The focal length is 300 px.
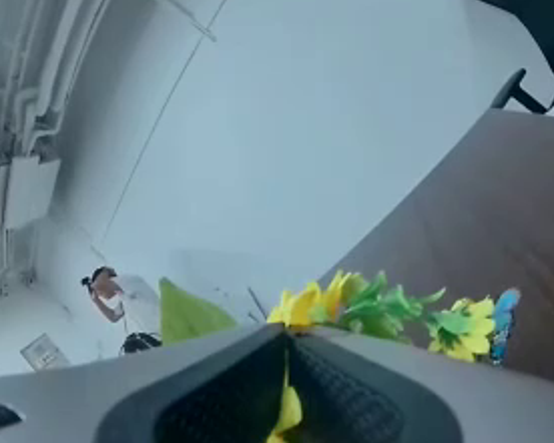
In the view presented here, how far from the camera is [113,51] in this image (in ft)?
6.573

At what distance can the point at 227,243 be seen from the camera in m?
2.347

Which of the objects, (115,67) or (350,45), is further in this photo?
(115,67)

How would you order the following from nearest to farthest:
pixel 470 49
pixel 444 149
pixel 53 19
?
pixel 470 49, pixel 444 149, pixel 53 19

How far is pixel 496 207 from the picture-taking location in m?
0.345

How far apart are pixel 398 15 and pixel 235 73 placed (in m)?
1.044

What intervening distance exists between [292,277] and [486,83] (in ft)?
5.913

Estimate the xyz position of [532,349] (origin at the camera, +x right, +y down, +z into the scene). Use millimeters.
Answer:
(193, 106, 186)

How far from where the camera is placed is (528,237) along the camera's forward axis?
26.2 cm

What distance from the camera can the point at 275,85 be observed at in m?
1.719

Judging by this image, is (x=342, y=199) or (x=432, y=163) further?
(x=342, y=199)

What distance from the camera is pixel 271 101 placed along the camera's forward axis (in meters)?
1.770

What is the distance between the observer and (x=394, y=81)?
1.480 m

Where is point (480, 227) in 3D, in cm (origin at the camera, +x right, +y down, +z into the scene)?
(26.6, 1.5, 35.4)

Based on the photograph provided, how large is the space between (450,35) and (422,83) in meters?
0.305

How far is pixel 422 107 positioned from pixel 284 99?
32.22 inches

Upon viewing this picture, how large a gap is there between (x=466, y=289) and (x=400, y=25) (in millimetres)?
1592

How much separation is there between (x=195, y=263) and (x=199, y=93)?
140.6 centimetres

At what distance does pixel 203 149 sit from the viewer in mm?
2082

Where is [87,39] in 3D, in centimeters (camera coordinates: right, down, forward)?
(-130.4, -119.1, 161.9)

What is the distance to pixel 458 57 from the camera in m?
1.302

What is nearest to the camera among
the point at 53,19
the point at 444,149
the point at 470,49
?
the point at 470,49

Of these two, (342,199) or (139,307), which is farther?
(139,307)
